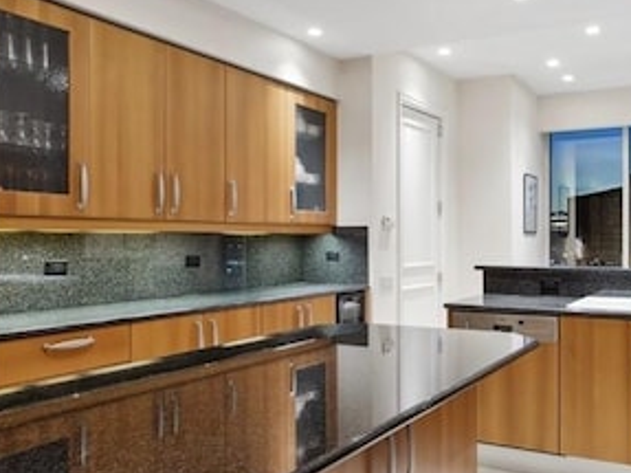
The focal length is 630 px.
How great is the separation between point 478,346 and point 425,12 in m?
2.51

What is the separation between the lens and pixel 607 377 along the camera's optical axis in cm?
292

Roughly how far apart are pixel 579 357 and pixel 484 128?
3.26 metres

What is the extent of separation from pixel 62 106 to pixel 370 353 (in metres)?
2.00

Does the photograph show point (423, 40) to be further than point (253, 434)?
Yes

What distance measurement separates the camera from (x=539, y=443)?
313 cm

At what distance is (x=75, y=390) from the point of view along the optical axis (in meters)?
1.55

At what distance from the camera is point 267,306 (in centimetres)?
384

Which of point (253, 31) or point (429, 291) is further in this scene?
point (429, 291)

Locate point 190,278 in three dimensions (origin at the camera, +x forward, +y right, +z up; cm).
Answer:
(424, -76, -26)

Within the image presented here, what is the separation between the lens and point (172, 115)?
3.58 metres

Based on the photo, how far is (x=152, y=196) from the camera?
11.3ft

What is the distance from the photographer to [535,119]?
6455mm

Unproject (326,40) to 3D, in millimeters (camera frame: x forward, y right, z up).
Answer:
(4364, 102, 1344)

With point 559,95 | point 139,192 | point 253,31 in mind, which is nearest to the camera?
point 139,192

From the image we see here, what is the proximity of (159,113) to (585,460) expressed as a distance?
2.84 m

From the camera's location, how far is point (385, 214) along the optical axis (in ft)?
15.2

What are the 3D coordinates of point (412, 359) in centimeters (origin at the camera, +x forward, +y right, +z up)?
(172, 27, -34)

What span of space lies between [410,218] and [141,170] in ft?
7.84

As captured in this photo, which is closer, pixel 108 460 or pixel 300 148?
pixel 108 460

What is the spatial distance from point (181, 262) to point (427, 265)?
2.14m

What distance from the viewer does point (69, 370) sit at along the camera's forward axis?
9.29 ft

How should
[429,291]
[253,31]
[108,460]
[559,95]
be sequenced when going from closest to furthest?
[108,460]
[253,31]
[429,291]
[559,95]
